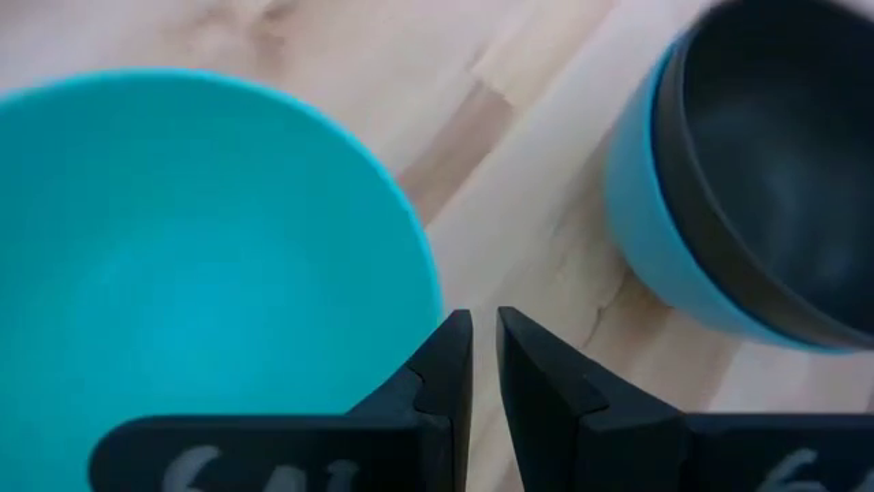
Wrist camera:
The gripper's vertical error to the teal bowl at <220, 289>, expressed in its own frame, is 2.1 centimeters down.
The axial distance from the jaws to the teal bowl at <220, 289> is 6.7 centimeters.
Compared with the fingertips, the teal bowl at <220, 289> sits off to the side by 10.1 centimeters to the left.
